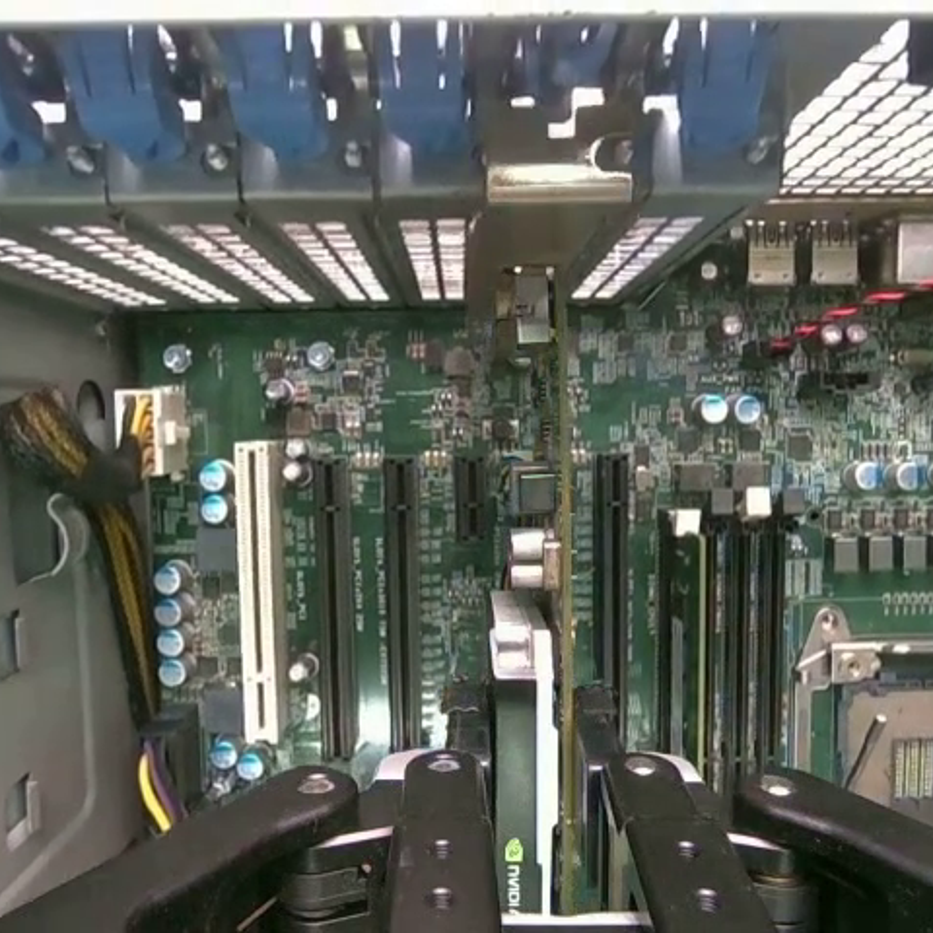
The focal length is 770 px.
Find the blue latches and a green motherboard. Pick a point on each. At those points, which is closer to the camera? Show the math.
Blue latches: at (251, 78), depth ≈ 9.9 cm
Green motherboard: at (832, 387), depth ≈ 21.5 cm
Compare the depths: 9.9 < 21.5
Answer: blue latches
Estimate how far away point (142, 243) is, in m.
0.14
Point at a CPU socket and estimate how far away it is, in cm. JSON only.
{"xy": [912, 720], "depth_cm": 23.3}
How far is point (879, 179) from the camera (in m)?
0.18
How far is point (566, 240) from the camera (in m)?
0.14
